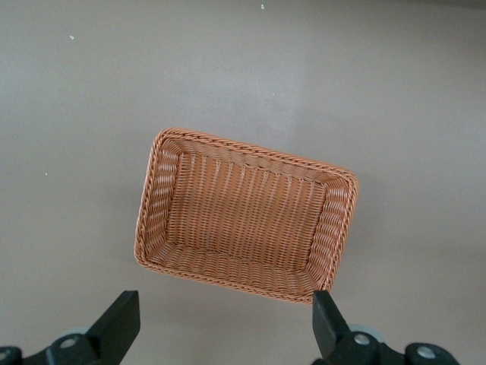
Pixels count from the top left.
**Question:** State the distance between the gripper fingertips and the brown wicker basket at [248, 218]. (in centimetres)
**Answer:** approximately 38.0 centimetres

